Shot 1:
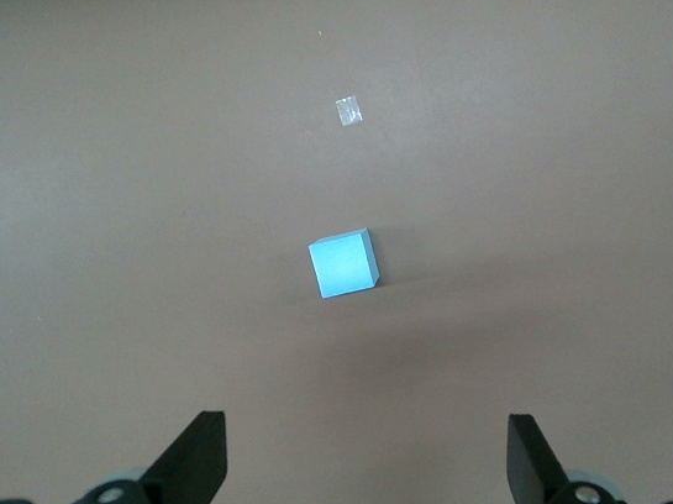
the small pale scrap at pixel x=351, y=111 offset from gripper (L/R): 1.8 inches to the left
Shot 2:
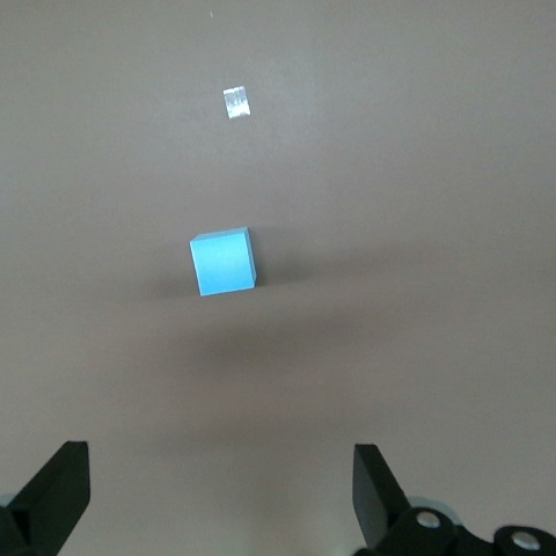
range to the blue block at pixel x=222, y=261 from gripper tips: 12.9 inches
